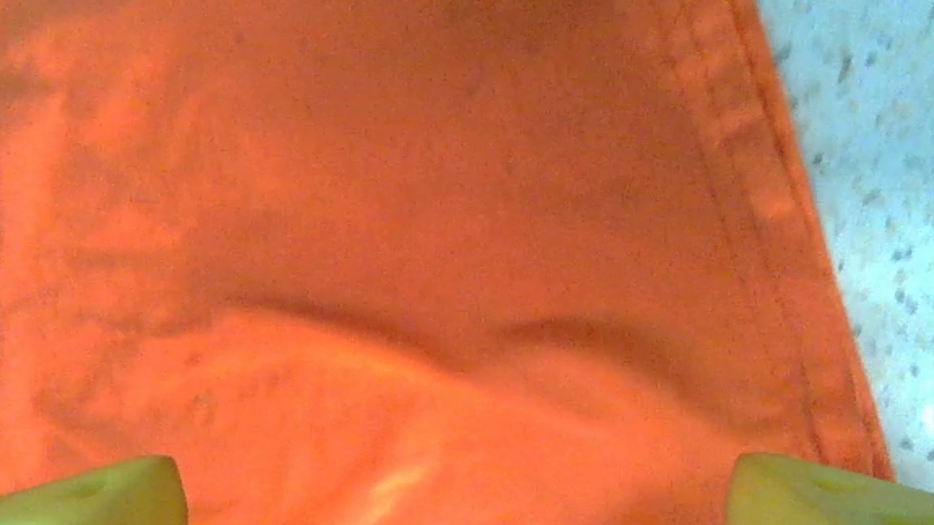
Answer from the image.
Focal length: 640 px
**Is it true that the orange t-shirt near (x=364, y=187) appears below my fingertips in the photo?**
No.

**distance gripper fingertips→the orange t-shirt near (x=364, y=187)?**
Roughly 116 mm.

